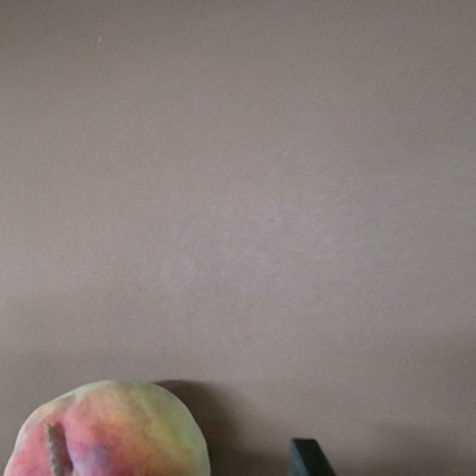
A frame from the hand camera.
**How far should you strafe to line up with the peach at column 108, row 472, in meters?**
That's 0.012 m left.

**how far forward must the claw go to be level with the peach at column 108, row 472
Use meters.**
Estimated 0.010 m.

